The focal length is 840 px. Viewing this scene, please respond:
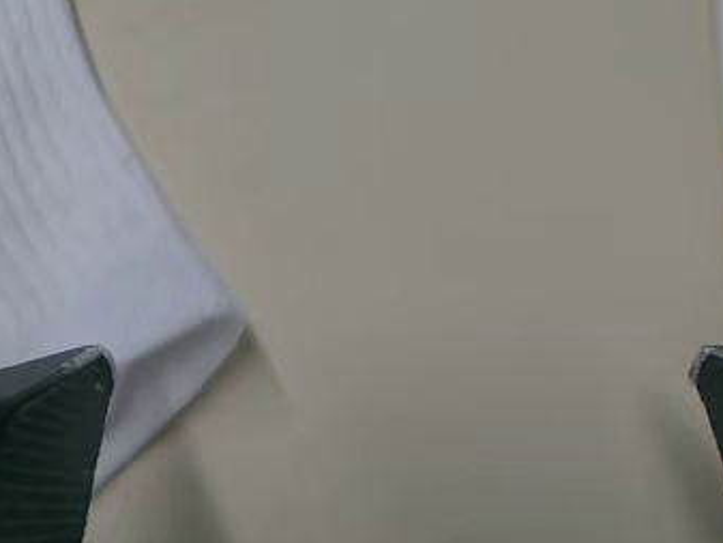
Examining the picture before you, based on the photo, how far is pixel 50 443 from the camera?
8.0 centimetres

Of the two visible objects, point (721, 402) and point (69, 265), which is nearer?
point (721, 402)

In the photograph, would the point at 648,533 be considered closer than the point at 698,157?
Yes

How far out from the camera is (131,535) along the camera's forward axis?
0.384 ft

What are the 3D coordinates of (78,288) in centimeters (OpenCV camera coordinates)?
(-4.4, 0.3, 13.0)

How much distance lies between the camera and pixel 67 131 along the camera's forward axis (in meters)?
0.141

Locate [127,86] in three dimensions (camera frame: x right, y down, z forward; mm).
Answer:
(-41, -32, 145)

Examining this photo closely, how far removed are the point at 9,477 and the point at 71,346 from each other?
0.057 m

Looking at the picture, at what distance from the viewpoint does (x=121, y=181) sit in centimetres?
13.8

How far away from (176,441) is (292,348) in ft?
0.072

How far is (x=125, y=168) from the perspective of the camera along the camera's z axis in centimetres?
13.9

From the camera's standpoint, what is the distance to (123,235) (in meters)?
0.134

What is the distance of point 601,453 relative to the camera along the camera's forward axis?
0.405 ft

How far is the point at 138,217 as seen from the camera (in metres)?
0.135

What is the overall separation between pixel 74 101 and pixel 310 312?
0.056 metres

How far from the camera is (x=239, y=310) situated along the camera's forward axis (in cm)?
13.0

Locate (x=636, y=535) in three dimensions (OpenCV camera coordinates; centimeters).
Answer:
(3.8, 3.7, 11.6)

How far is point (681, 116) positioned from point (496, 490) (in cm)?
7.7

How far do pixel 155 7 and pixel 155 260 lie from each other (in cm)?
5.1

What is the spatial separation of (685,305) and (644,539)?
0.039 meters
